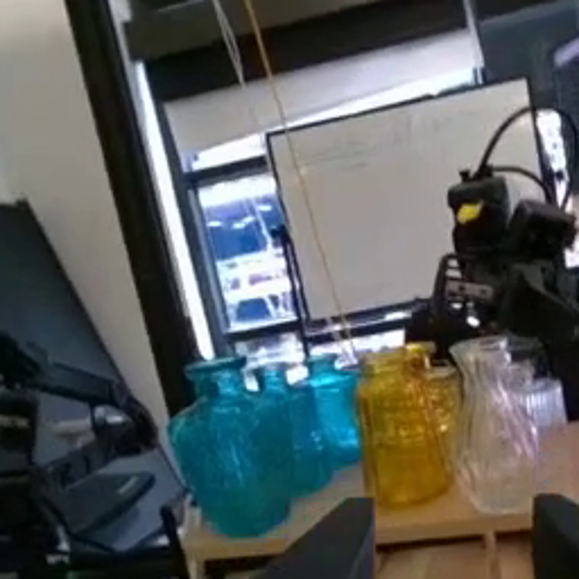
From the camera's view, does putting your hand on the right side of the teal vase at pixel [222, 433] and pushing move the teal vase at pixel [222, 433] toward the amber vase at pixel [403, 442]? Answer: no
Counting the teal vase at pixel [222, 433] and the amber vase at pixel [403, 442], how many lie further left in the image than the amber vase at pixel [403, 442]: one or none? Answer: one
